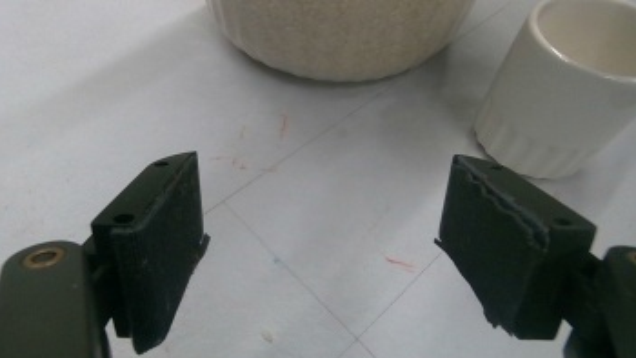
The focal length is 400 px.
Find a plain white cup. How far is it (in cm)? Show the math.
Position in the image: (573, 104)
Edges: (521, 31), (619, 129)
Size in the image = √((619 − 521)² + (129 − 31)²) = 139 px
Real size ≈ 6.1 cm
Depth = focal length × real size / size in the image = 400 × 6.1 / 139 = 17.6 cm
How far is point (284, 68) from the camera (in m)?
0.233
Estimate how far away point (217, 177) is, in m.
0.207
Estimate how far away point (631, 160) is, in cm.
22.0
